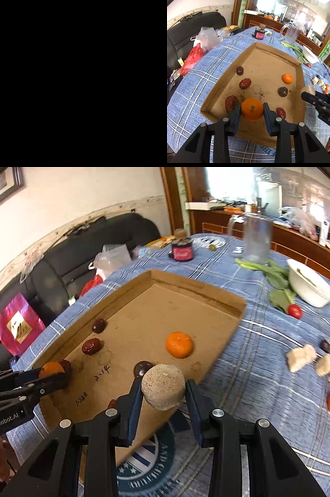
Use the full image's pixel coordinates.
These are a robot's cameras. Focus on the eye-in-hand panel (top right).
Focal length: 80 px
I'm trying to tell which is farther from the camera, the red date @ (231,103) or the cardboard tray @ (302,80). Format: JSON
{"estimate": "cardboard tray"}

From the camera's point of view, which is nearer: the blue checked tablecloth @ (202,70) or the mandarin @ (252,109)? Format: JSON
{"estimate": "mandarin"}

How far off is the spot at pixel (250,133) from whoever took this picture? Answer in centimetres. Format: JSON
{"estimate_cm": 13.0}

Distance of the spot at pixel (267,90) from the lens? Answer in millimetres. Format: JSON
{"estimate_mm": 196}

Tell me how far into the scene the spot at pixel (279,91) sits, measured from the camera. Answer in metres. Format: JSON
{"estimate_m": 0.187}

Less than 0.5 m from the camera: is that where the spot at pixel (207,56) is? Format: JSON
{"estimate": true}

